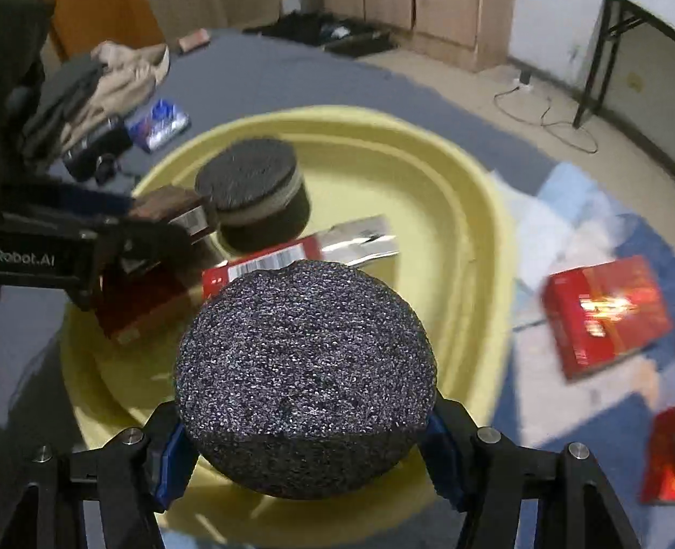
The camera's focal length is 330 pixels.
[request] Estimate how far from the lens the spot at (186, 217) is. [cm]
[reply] 15.8
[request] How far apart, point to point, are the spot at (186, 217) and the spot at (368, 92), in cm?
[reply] 24.9
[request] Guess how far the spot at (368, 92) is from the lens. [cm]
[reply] 31.0
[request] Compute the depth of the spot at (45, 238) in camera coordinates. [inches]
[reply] 3.3
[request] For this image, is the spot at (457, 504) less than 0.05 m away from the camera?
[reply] No
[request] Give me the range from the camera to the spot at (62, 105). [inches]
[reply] 11.4
